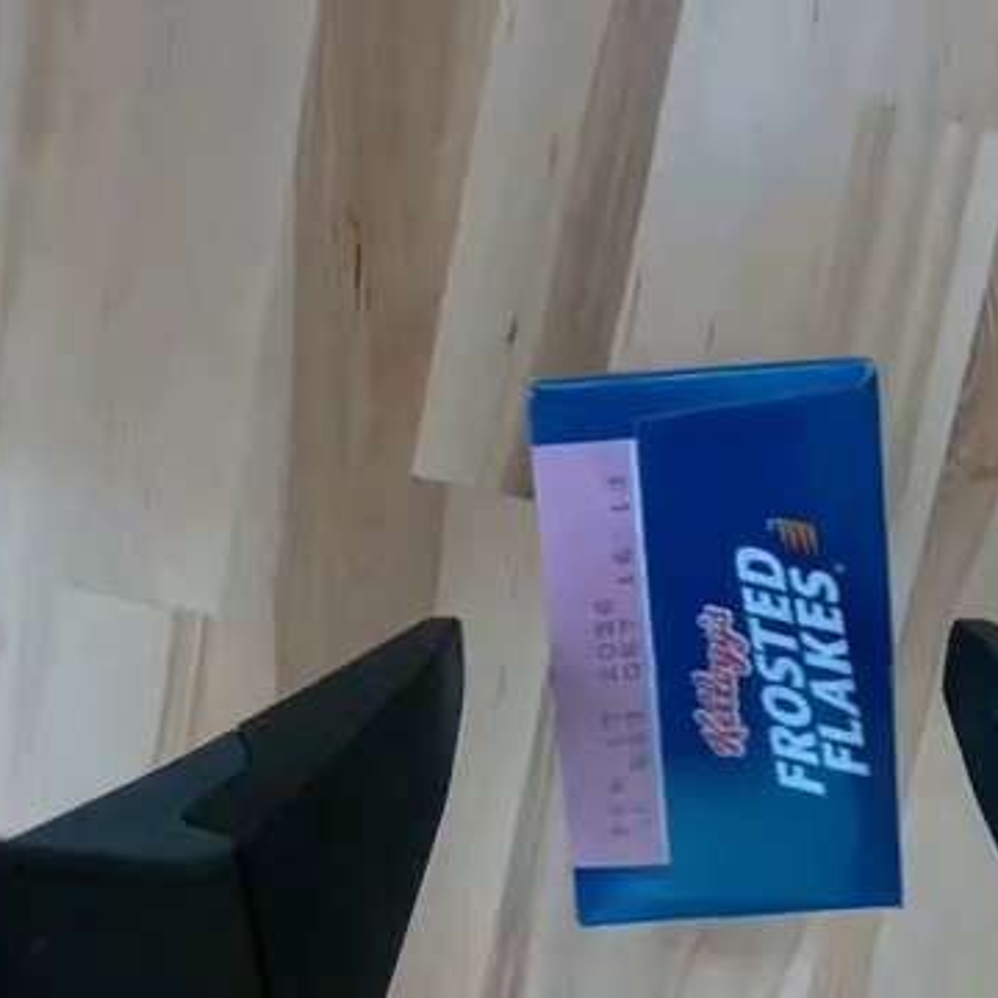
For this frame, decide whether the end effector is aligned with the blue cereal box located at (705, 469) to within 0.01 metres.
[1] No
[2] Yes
[1]

